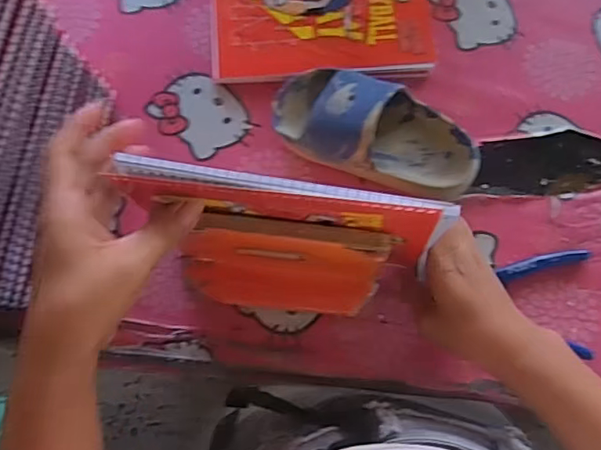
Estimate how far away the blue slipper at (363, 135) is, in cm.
45.9
